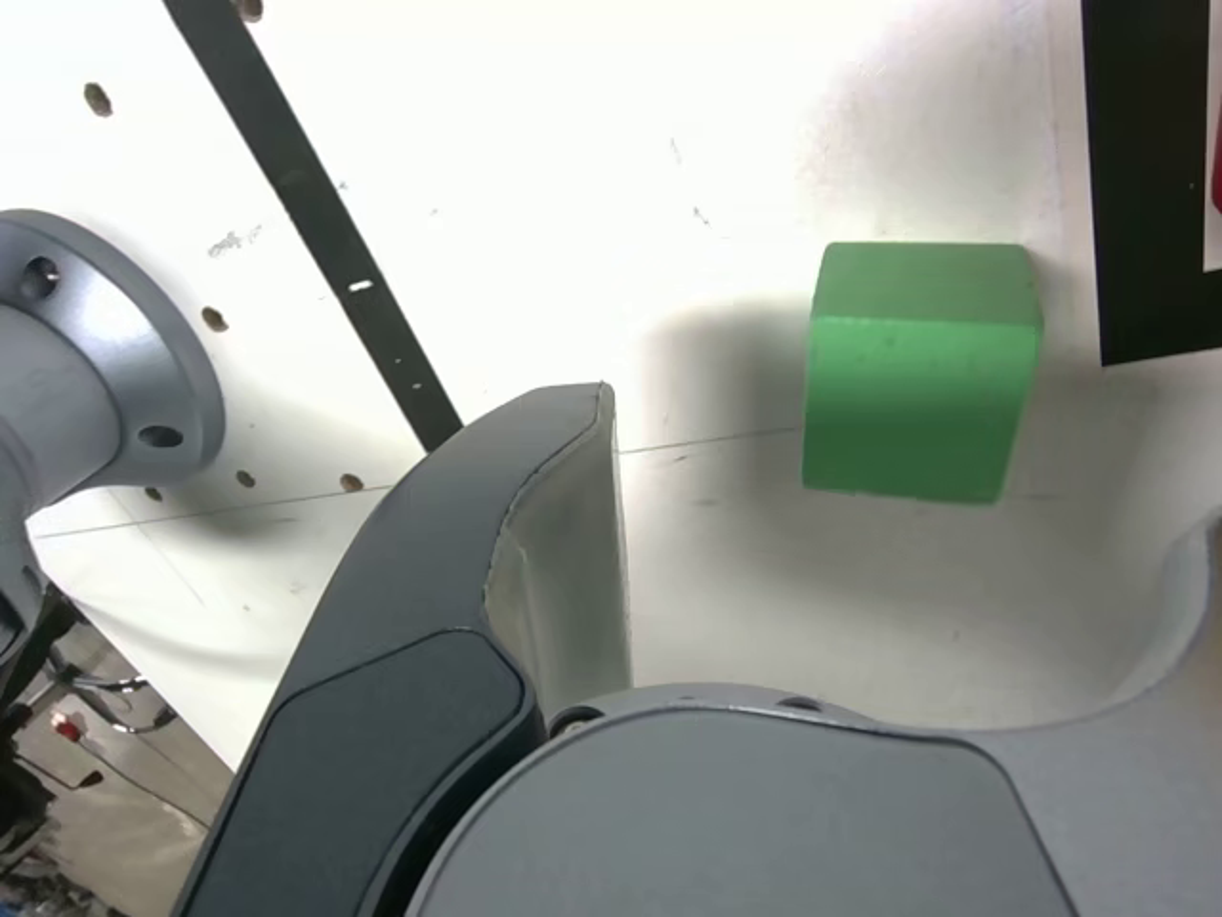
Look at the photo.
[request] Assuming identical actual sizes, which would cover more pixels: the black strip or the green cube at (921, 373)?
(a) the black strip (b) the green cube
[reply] b
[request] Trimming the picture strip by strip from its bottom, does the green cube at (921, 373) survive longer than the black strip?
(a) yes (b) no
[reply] b
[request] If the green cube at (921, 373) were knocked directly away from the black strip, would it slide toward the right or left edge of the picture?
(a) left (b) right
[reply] b
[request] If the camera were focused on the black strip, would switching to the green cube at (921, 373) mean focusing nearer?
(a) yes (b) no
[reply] a
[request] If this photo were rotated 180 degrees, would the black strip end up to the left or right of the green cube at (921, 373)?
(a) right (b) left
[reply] a
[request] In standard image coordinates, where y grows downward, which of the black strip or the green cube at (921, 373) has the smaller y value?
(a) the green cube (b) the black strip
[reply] b
